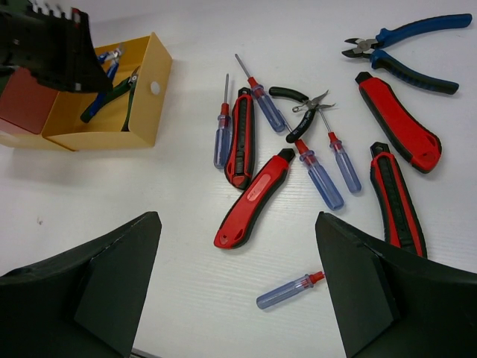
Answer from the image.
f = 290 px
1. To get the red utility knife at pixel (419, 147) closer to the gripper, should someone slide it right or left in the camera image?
left
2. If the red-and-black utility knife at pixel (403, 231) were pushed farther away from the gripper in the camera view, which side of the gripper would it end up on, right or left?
right
